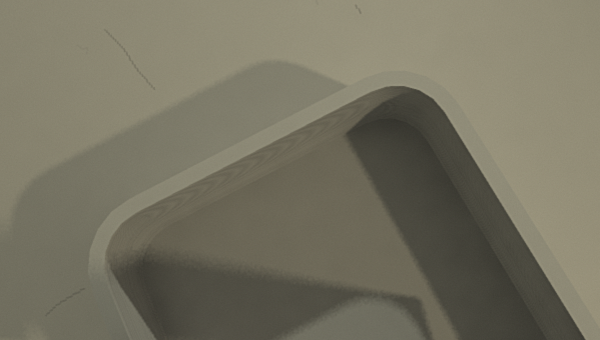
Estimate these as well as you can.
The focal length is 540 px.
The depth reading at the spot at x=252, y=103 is 20.7 cm.
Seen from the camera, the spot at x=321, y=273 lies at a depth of 18.8 cm.
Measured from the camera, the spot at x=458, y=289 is 18.4 cm away.
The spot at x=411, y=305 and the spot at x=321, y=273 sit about 3.2 cm from each other.
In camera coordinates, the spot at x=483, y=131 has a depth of 19.9 cm.
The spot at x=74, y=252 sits 19.9 cm from the camera.
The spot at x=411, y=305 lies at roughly 18.4 cm from the camera.
